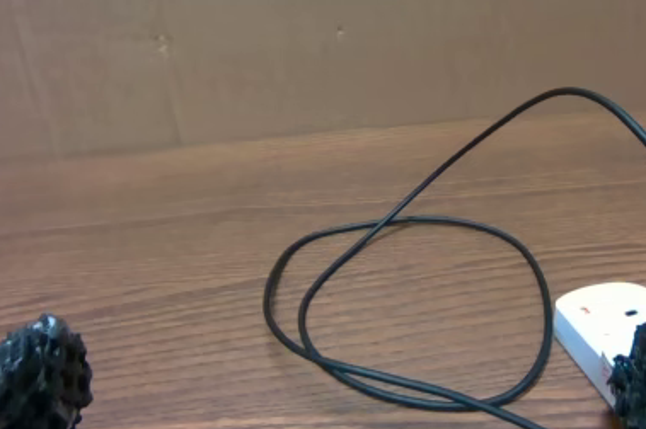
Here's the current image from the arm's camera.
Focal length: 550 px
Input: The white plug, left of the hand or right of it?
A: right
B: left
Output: A
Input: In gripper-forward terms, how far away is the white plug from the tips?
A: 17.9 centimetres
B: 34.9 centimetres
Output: A
